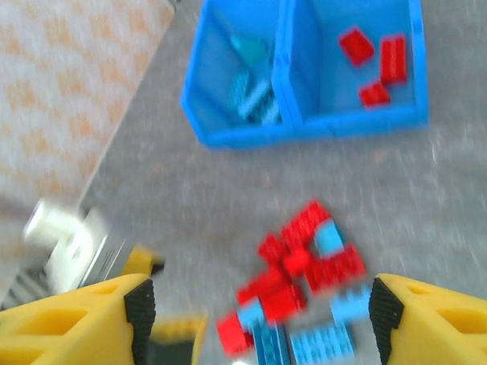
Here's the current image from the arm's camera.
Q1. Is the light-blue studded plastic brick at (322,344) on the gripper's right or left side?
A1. Right, that's it.

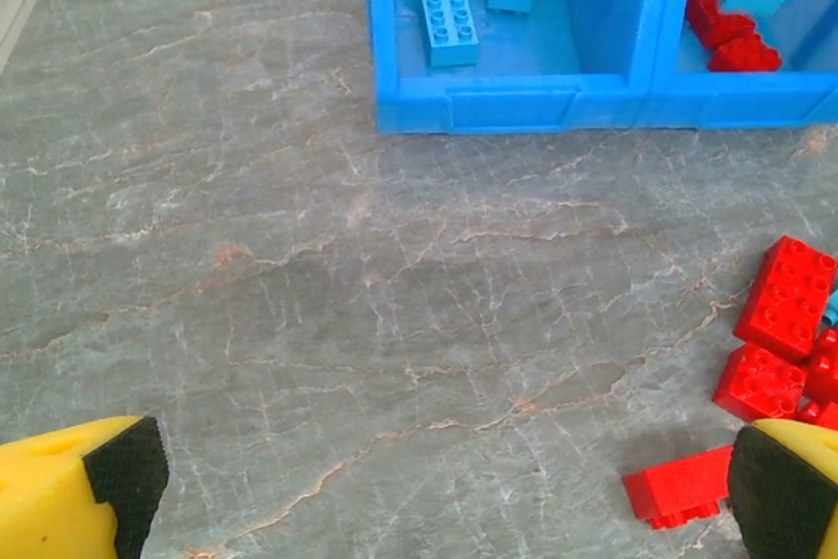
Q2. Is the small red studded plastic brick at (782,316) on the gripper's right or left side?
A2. Right, that's it.

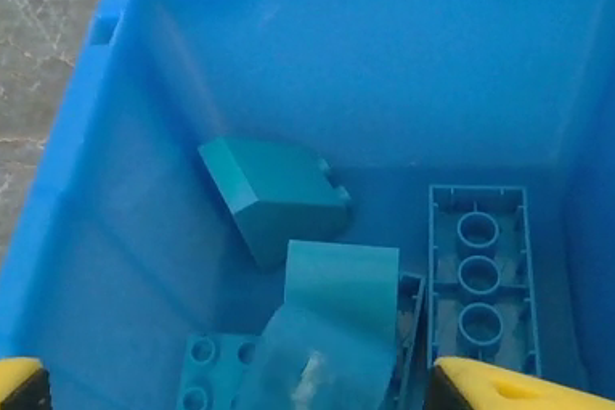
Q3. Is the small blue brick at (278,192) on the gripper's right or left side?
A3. Right, that's it.

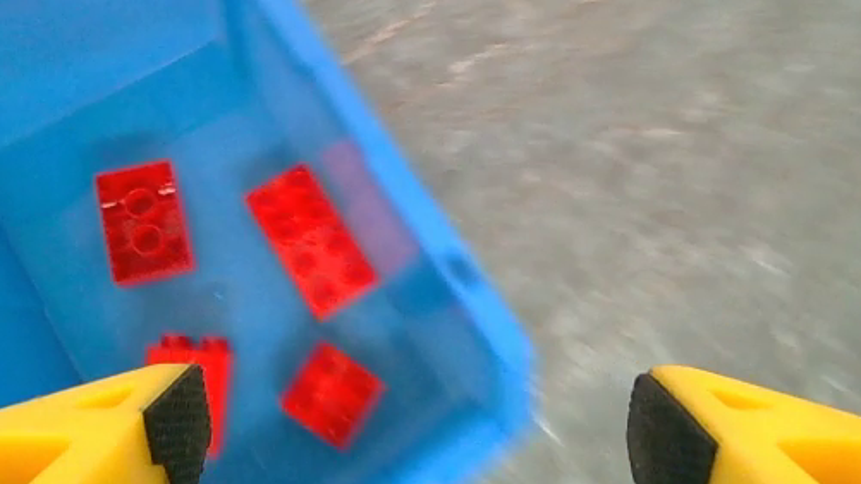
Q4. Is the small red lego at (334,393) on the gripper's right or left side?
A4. Left, that's it.

